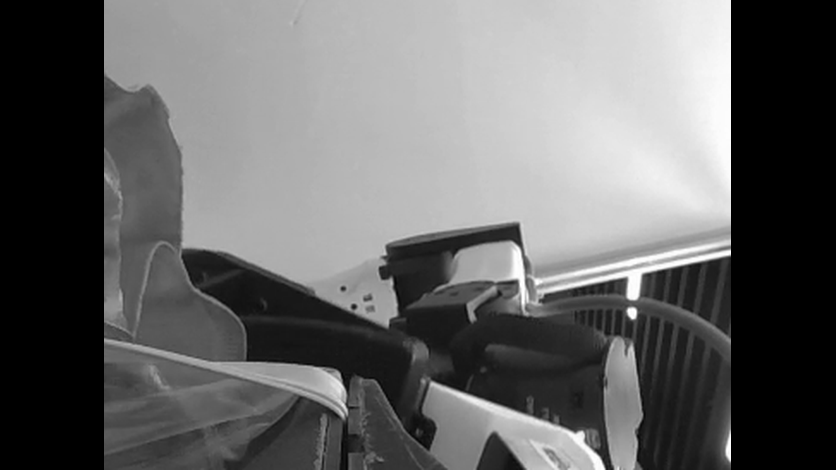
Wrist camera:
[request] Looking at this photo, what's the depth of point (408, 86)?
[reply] ~84.3 cm
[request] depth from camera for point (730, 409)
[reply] ~332.8 cm
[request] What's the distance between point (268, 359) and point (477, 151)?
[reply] ~73.8 cm
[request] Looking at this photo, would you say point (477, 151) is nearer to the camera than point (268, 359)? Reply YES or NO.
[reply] NO
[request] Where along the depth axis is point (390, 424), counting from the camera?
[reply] ~10.5 cm
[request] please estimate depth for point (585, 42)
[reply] ~86.0 cm
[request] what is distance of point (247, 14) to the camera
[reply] ~76.0 cm
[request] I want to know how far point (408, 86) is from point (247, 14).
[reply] ~20.7 cm
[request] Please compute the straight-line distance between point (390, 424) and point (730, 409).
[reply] ~365.9 cm
